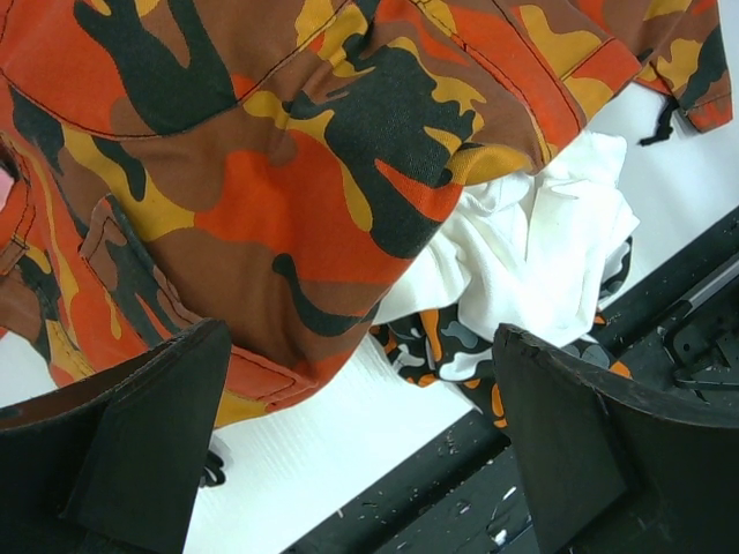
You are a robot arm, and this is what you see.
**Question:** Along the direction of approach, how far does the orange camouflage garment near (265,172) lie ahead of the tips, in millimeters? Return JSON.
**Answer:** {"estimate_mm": 86}

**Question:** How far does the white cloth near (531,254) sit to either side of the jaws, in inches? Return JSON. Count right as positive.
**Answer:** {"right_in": 3.7}

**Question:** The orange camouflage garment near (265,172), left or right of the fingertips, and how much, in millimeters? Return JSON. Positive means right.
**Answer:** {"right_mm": -43}

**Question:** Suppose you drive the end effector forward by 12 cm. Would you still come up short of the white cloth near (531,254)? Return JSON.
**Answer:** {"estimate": false}

